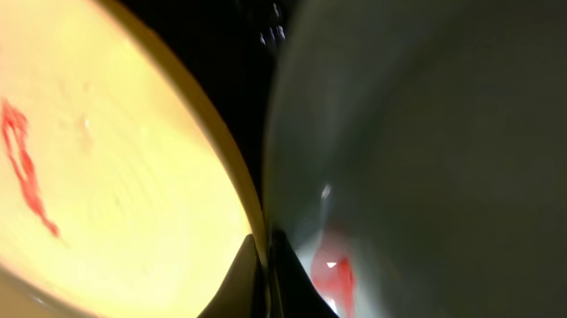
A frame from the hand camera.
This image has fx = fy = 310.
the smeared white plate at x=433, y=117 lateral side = Right
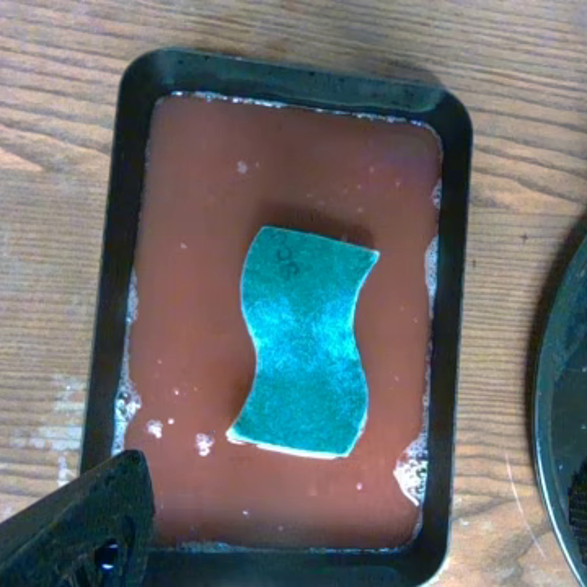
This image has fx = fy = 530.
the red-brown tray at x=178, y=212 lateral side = Left
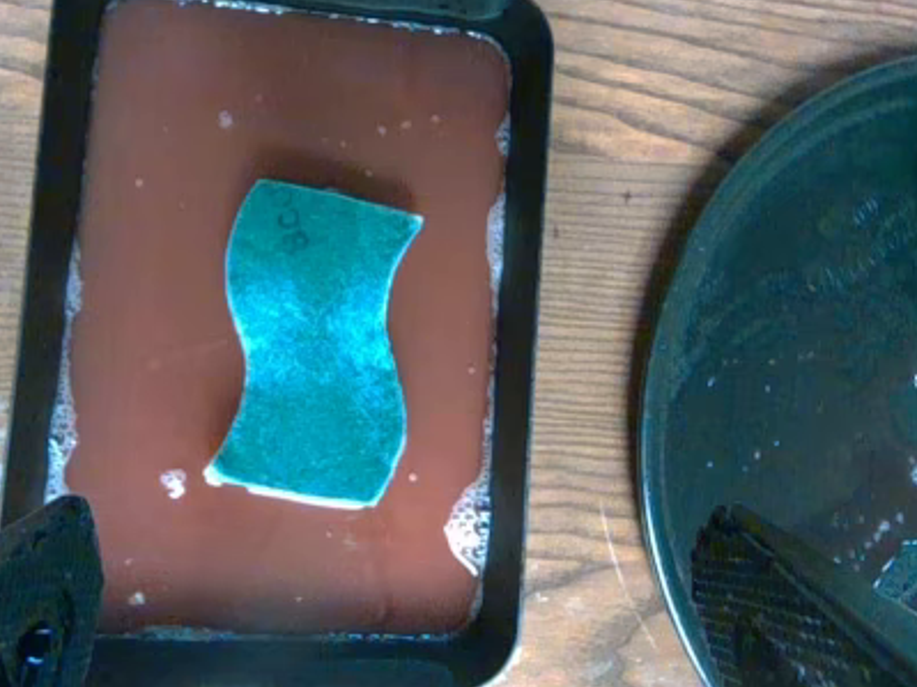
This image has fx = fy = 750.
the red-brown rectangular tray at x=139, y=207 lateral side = Left
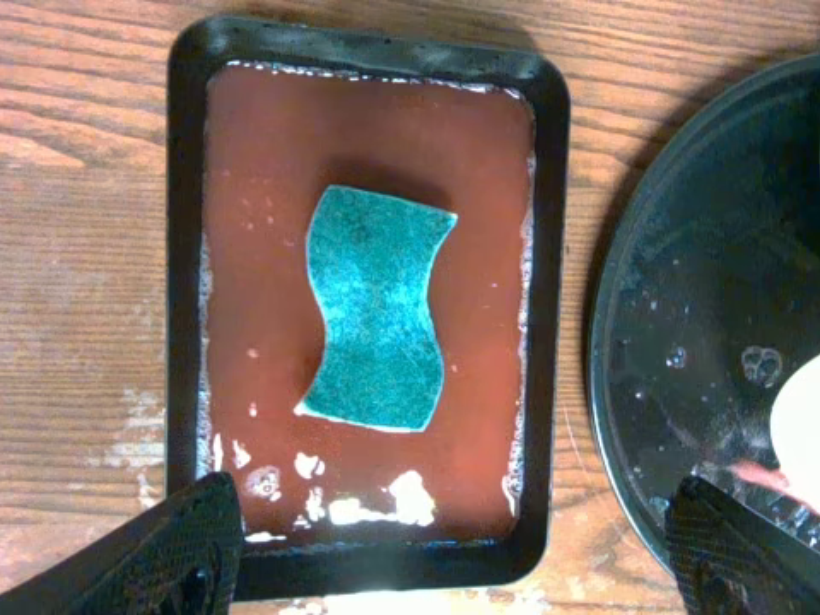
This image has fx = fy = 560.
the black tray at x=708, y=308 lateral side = Right
